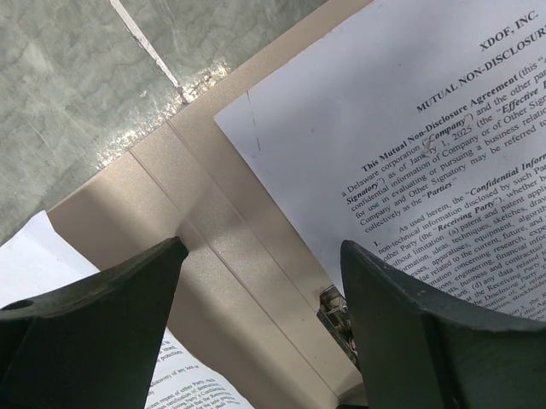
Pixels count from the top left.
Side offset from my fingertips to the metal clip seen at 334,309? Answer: Right by 37 mm
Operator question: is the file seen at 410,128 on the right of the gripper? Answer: Yes
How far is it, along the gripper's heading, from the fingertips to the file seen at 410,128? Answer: Roughly 27 mm
